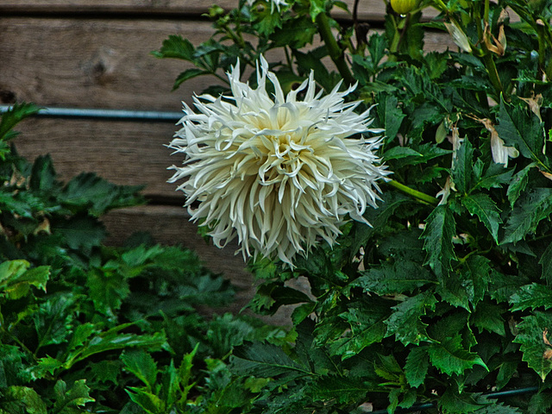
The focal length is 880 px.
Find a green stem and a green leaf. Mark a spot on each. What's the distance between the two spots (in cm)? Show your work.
Green stem: pixel (334, 47), depth ~ 80.2 cm
Green leaf: pixel (116, 343), depth ~ 81.6 cm
Difference across the image ~ 33.9 cm
Depth difference = 81.6 - 80.2 = 1.4 cm
Distance = sqrt(difference across the image**2 + depth difference**2) = sqrt(33.9**2 + 1.4**2) = 33.9 cm
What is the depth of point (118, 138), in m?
1.047
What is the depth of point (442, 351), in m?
0.626
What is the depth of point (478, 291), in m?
0.621
